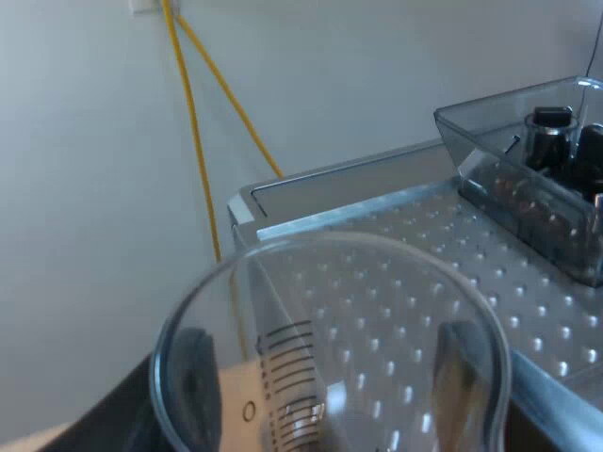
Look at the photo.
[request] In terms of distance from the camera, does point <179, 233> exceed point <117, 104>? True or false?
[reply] true
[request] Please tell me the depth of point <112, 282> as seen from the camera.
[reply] 110.2 centimeters
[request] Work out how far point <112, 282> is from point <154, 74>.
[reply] 40.3 centimeters
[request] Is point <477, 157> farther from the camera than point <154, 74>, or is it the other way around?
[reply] point <154, 74>
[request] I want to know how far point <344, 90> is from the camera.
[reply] 106.1 centimeters
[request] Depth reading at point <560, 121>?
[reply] 36.6 centimeters
